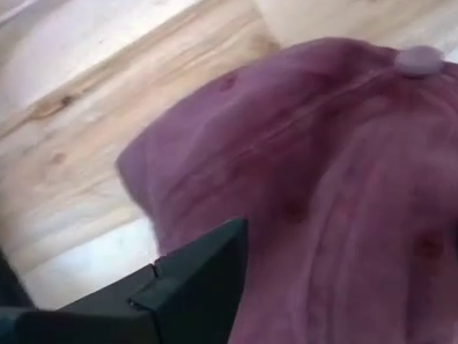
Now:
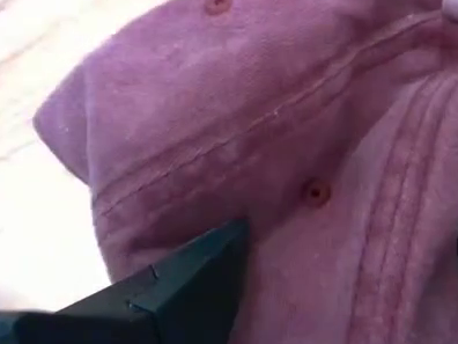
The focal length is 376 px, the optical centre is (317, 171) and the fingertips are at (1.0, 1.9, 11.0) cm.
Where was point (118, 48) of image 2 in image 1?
[168, 119]
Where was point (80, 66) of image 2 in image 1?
[144, 133]
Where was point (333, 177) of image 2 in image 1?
[307, 199]
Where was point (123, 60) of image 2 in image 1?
[170, 127]
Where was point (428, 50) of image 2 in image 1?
[383, 97]
